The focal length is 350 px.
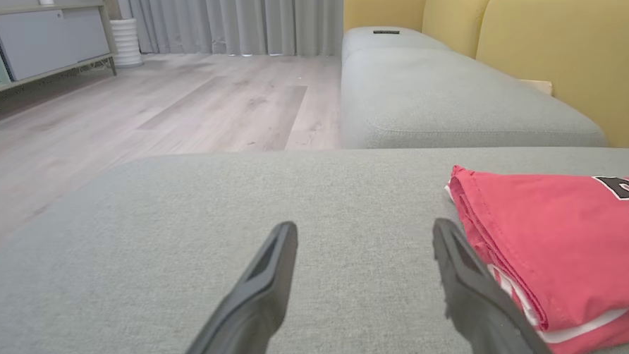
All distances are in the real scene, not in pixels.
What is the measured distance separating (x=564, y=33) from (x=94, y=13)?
9.549 ft

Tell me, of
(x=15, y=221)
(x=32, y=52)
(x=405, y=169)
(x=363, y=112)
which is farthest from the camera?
(x=32, y=52)

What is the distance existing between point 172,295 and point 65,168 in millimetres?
1398

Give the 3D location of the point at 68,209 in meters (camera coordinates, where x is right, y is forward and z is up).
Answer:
(-0.262, 0.398, -0.036)

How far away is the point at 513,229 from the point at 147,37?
169.65 inches

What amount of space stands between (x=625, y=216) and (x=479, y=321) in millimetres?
278

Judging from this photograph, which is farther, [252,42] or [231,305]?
[252,42]

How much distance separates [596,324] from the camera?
0.188 m

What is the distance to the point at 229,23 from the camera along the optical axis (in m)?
3.718

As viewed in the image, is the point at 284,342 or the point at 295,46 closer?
the point at 284,342

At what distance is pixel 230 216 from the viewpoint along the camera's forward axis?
1.117 feet

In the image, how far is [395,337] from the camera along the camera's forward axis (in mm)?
209

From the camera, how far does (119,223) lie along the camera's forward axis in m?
0.352

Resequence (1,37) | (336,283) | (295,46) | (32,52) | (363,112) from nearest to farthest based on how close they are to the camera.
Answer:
(336,283) → (363,112) → (1,37) → (32,52) → (295,46)

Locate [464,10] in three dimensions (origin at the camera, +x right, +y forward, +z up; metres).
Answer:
(0.760, 1.706, 0.853)

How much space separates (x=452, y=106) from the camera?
2.394 feet

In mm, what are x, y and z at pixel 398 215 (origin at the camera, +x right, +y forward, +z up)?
(80, 319, -36)

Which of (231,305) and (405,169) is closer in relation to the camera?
(231,305)

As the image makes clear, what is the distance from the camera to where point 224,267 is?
27.8cm

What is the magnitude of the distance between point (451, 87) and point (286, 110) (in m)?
1.249

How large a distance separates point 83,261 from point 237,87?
2304 mm

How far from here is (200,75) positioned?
2872 millimetres

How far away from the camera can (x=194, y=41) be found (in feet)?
12.550
